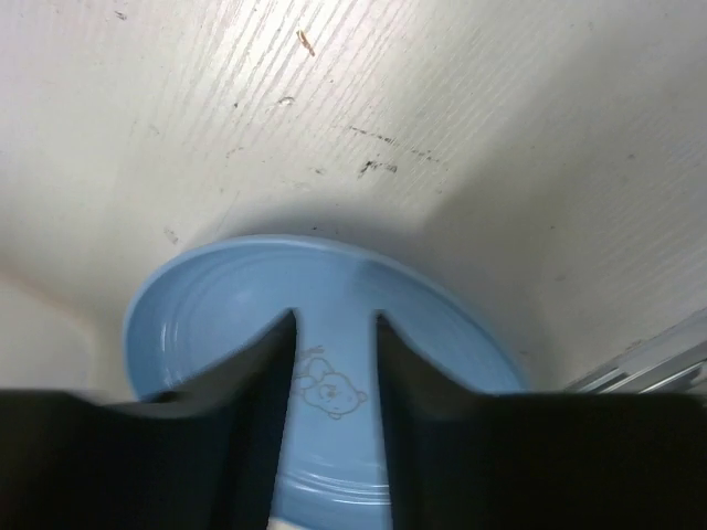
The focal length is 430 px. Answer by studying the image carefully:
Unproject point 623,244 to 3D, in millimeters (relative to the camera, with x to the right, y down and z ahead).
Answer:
(95, -9, 151)

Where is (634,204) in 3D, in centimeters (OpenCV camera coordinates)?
(9.4, -2.2, 14.3)

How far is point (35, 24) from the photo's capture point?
0.522ft

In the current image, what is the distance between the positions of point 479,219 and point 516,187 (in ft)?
0.055

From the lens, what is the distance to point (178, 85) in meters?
0.159

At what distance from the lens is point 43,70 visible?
16.8 cm

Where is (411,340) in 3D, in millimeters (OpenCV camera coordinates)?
(26, 31, 193)

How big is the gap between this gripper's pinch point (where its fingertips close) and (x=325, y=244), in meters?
0.039

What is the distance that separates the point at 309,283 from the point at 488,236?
0.252 feet

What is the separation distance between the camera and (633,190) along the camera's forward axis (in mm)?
141

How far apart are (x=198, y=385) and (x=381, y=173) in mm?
103

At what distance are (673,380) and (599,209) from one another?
9.2 centimetres

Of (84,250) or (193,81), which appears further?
(84,250)

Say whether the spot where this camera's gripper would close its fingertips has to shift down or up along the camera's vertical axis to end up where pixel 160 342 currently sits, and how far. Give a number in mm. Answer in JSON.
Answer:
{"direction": "down", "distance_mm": 20}

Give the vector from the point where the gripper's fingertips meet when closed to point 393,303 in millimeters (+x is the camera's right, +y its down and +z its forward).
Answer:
(23, -3, 35)

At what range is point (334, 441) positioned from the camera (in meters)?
0.242

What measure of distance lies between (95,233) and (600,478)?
230 mm

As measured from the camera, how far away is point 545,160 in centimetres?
14.2

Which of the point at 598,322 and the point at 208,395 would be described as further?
the point at 598,322

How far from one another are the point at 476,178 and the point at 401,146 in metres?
0.029

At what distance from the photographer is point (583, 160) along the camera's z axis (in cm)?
14.0

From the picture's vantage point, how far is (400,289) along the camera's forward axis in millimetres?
180

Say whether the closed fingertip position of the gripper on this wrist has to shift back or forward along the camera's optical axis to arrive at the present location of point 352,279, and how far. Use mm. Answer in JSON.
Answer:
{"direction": "forward", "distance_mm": 33}

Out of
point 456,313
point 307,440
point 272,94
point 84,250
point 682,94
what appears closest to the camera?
point 682,94

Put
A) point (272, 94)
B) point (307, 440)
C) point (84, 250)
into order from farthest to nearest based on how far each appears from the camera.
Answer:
point (307, 440), point (84, 250), point (272, 94)

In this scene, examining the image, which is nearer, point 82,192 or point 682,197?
point 682,197

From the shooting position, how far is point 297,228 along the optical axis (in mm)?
179
